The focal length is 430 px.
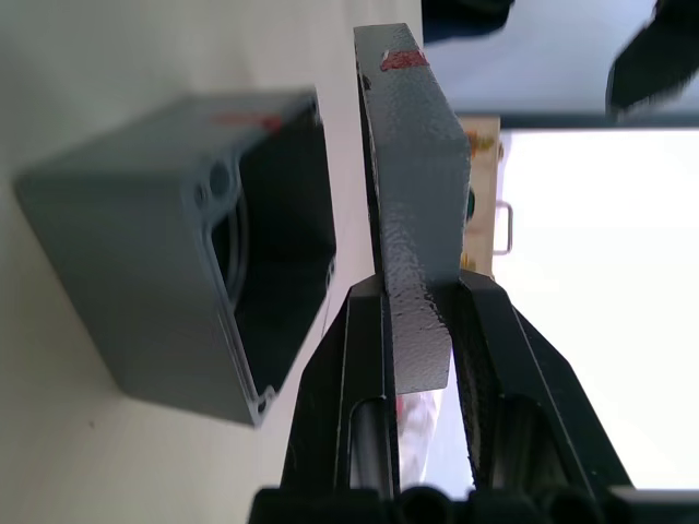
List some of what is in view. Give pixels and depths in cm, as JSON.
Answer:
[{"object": "grey lid", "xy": [415, 164], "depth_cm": 7.5}, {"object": "grey box", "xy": [132, 251], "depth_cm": 8.6}]

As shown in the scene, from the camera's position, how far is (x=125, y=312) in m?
0.10

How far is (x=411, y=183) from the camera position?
0.08 m

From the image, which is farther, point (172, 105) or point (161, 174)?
point (172, 105)

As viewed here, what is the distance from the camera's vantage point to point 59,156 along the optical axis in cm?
9.1

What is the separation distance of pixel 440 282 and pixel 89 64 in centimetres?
9.3

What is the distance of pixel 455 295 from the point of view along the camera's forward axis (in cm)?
9.0

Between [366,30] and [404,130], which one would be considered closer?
[404,130]

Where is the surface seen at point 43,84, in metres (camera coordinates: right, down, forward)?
(-0.062, -0.035, 0.086)

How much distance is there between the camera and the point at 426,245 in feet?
0.27

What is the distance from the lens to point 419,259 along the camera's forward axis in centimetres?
8.5

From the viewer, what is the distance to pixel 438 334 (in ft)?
0.32

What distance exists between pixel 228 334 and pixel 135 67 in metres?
0.07

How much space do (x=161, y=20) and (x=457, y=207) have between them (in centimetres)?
10.0

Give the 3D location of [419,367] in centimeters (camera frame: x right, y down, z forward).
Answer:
(1.7, 2.7, 10.5)

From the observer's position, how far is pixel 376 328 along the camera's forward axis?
7.8 centimetres

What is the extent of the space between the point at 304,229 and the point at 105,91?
0.08 metres

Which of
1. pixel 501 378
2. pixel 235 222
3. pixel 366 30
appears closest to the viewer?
pixel 501 378
